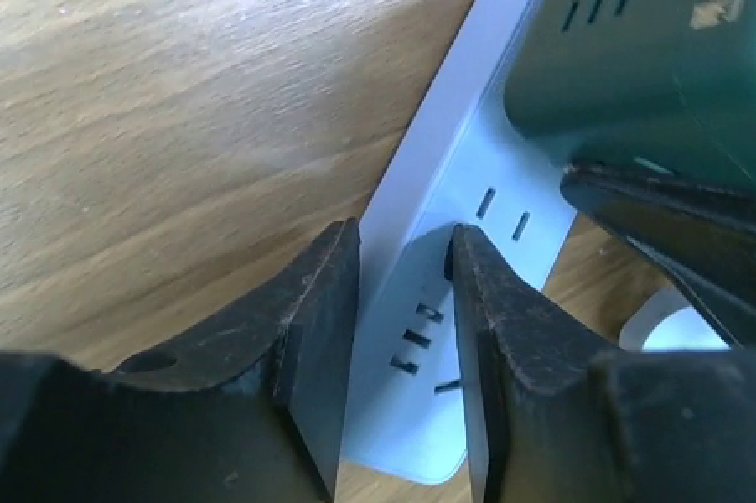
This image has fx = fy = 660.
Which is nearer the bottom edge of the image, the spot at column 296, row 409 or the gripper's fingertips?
The spot at column 296, row 409.
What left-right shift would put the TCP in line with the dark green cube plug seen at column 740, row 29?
Right 50 millimetres.
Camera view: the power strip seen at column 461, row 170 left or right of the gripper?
Right.
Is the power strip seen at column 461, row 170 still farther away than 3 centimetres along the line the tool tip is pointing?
No.
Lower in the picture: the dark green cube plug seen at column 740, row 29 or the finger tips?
The finger tips.
